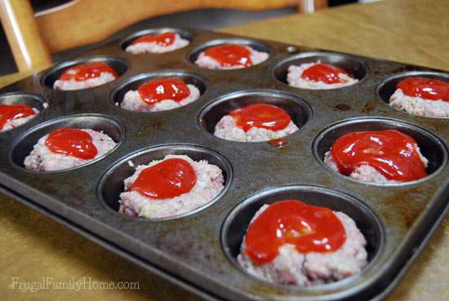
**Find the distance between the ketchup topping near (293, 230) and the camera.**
32.5 centimetres

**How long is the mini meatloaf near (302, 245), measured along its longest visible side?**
5.5 centimetres

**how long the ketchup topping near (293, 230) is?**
4.4 centimetres

